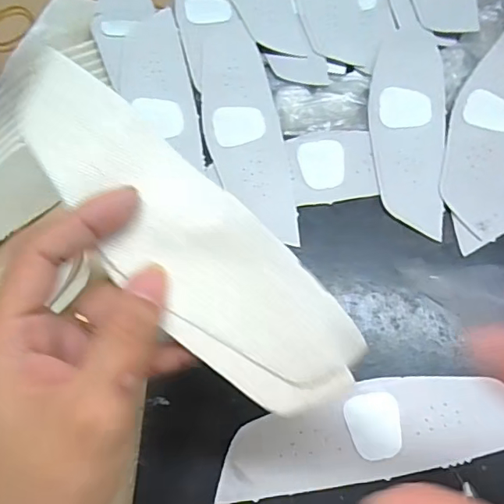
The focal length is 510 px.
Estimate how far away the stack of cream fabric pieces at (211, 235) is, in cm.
20.7
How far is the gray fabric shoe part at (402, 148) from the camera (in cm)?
38.3
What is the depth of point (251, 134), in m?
0.39
